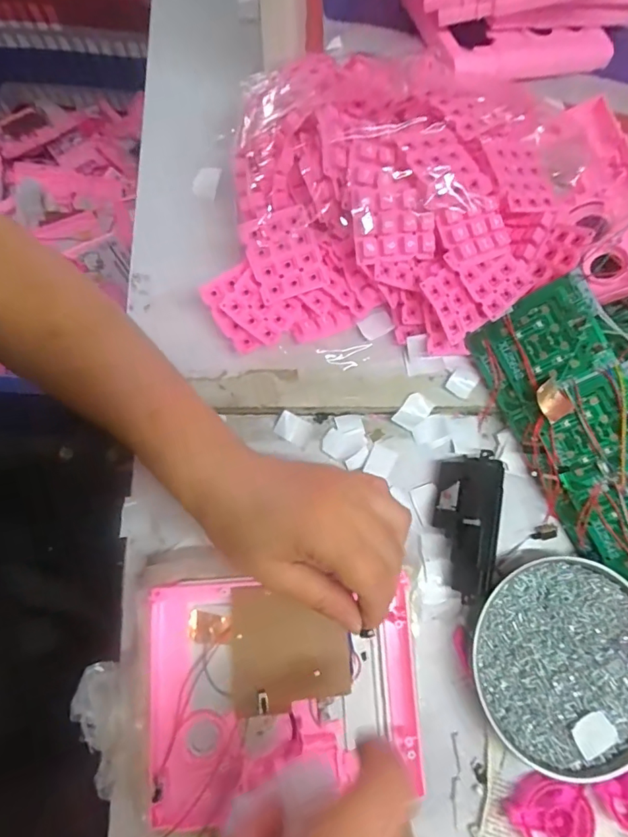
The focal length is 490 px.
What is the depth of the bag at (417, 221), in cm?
36.6
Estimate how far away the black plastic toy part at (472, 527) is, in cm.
35.7
